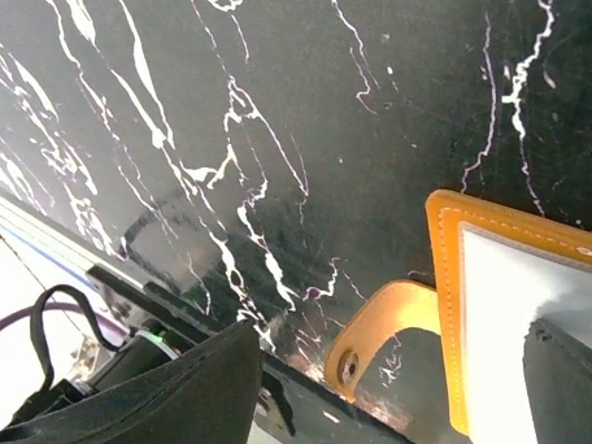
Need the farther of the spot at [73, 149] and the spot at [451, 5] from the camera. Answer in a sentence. That would be the spot at [73, 149].
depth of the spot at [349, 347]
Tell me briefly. Approximately 17.2 cm.
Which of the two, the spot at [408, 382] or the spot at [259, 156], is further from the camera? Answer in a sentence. It would be the spot at [408, 382].
